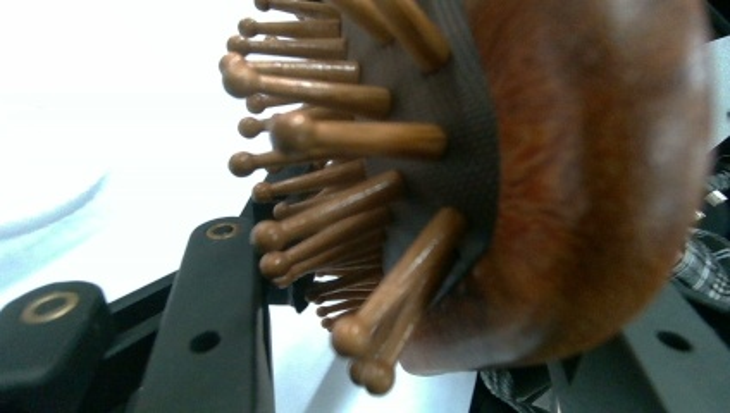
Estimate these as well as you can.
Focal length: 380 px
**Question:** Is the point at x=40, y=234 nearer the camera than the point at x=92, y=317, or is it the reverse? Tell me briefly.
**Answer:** The point at x=92, y=317 is closer.

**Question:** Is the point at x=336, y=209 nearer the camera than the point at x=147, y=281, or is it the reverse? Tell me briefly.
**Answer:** The point at x=336, y=209 is closer.

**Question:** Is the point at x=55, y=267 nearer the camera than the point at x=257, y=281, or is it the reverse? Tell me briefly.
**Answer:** The point at x=257, y=281 is closer.

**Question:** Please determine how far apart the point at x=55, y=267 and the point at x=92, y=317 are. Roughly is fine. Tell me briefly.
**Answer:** Estimated: 17 centimeters.

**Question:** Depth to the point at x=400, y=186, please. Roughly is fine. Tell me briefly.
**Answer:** Close to 8 centimeters.

